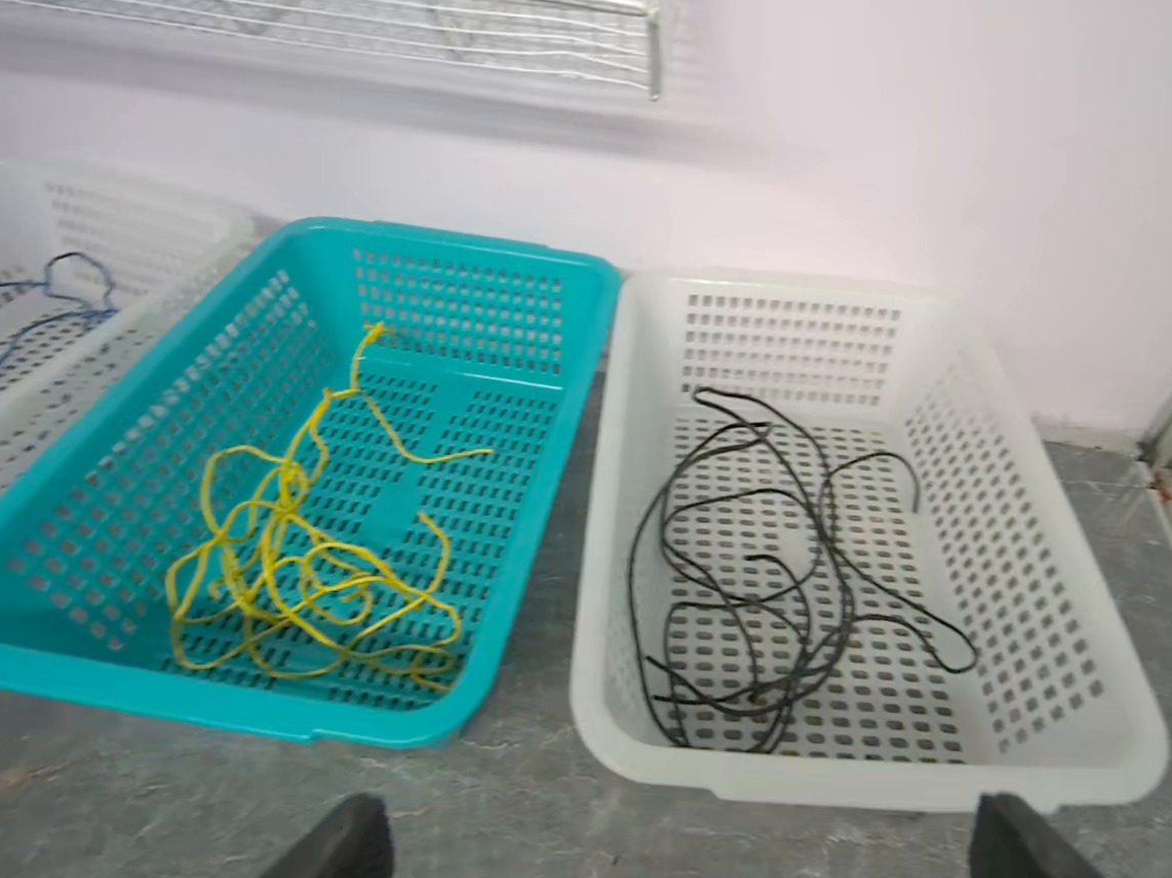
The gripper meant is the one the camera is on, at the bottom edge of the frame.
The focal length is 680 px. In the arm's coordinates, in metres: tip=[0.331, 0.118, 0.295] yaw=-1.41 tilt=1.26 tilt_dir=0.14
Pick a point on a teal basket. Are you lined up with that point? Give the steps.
Teal basket: at (43, 604)
Going straight down, the gripper lands: below the picture
Gap right in the picture ~ -0.305 m
Gap up in the picture ~ 0.163 m
Picture right, in the arm's axes = (cos(yaw), sin(yaw)) = (cos(-1.41), sin(-1.41)) = (0.160, -0.987)
Picture up, in the arm's axes = (-sin(yaw), cos(yaw)) = (0.987, 0.160)
Move = gap right * picture right + gap up * picture up = -0.305 * (0.160, -0.987) + 0.163 * (0.987, 0.160) = (0.112, 0.327) m
Goal = tip + move = (0.331, 0.118) + (0.112, 0.327) = (0.443, 0.445) m
Length of the move = sqrt(0.112**2 + 0.327**2) = 0.346 m
Lined up (within 0.02 m)? 0.346 >= 0.02, so no
